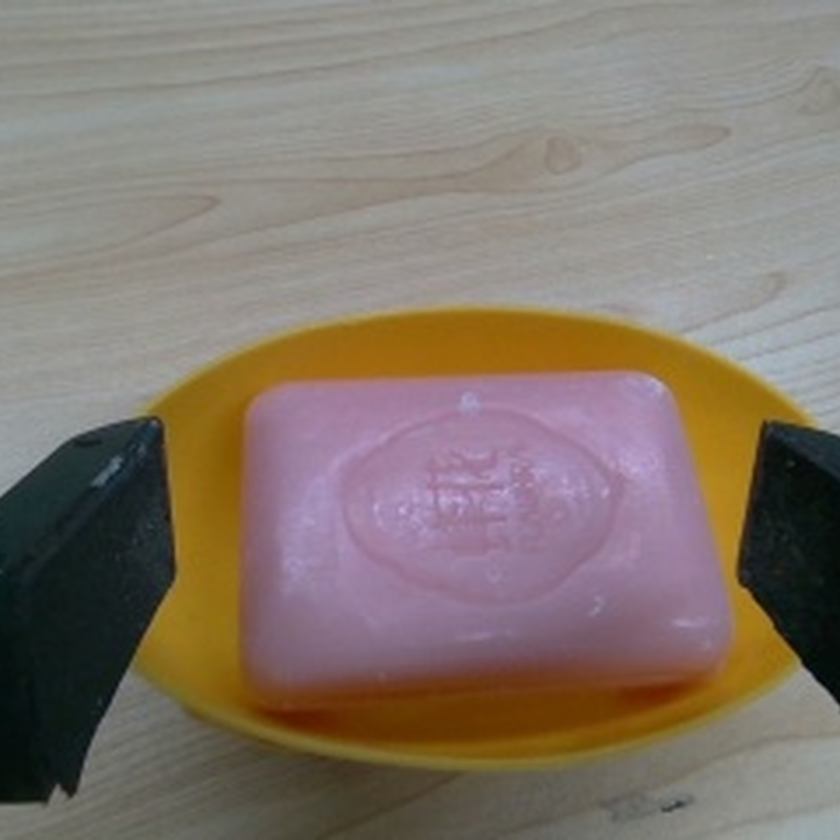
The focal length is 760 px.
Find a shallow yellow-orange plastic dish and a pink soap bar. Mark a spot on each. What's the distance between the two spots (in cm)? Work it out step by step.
Shallow yellow-orange plastic dish: at (502, 729), depth ≈ 11.6 cm
Pink soap bar: at (481, 547), depth ≈ 11.8 cm
Offset across the image ≈ 2.8 cm
Depth offset = 11.8 - 11.6 = 0.2 cm
Total distance = √(offset across the image² + depth offset²) = √(2.8² + 0.2²) = 2.8 cm
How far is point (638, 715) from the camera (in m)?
0.115
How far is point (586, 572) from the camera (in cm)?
11.7
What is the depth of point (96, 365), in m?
0.191
